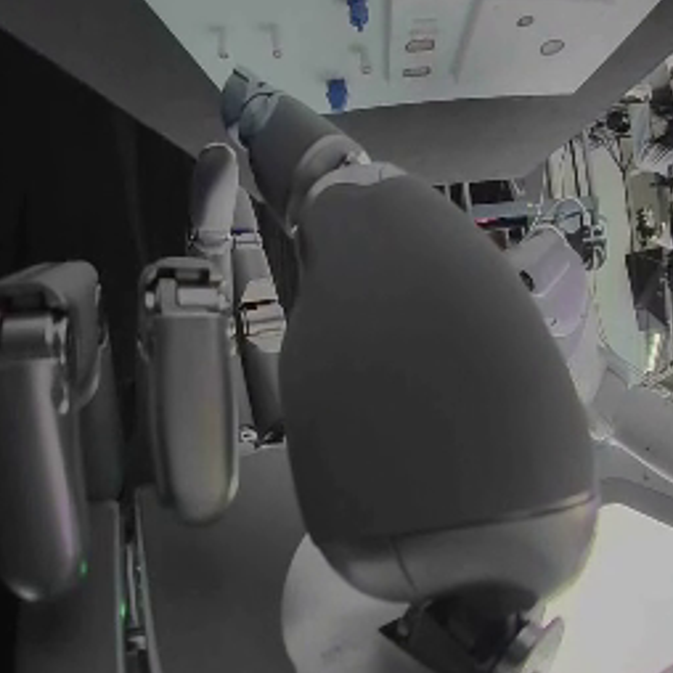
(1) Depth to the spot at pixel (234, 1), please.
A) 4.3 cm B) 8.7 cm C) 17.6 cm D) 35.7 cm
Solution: C
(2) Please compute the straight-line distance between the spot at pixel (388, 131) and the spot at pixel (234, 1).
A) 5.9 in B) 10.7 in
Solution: B
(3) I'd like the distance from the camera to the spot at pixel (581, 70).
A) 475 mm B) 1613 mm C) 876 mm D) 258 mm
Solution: D
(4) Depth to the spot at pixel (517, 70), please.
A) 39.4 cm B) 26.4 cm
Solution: B
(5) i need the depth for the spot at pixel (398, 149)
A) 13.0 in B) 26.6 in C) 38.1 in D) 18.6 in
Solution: D
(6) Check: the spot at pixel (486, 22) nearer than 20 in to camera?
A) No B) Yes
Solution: B
